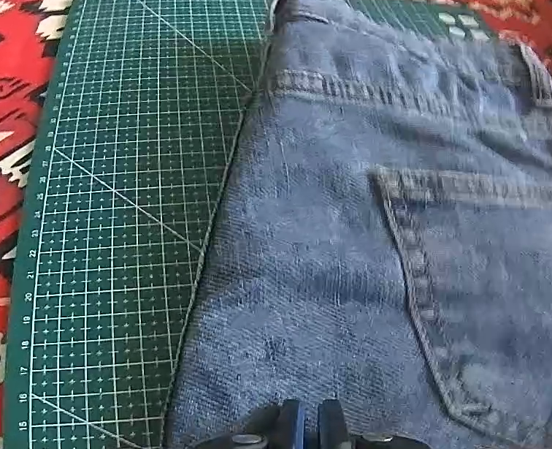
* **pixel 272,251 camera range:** 7.4 inches.
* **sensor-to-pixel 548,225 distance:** 8.6 inches.
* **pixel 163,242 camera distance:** 8.5 inches.
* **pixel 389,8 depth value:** 14.7 inches.
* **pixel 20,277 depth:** 7.7 inches.
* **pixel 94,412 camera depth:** 6.6 inches.
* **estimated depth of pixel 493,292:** 7.8 inches.
